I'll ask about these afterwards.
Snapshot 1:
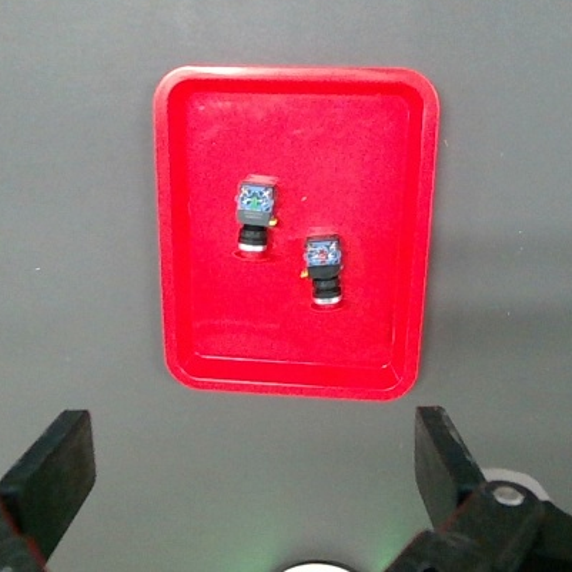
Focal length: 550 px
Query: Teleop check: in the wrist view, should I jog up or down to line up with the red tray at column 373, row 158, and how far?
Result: Estimate: 10.4 cm up.
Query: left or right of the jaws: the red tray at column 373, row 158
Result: Right, no doubt.
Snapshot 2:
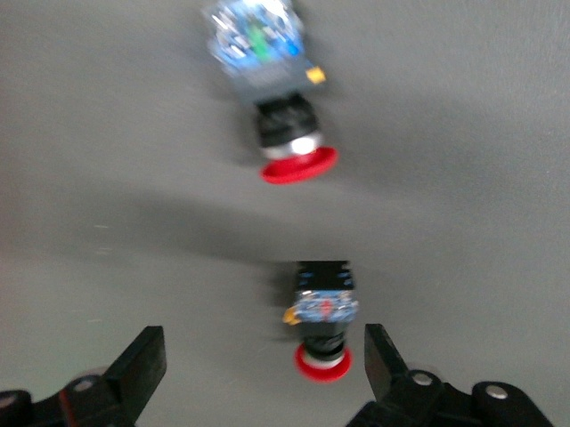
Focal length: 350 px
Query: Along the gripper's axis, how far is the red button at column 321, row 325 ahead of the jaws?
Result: About 4.2 cm along the axis.
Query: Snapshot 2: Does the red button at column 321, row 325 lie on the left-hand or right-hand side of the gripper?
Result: That's right.
